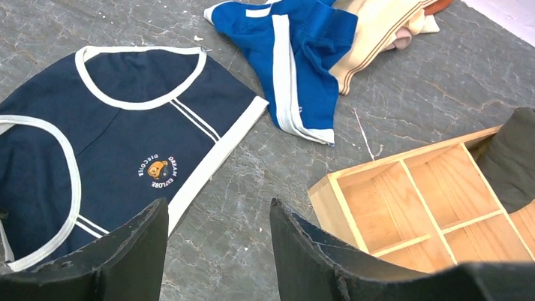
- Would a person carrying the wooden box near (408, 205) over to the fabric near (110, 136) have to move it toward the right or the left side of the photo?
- Left
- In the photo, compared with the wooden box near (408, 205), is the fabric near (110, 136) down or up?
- Up
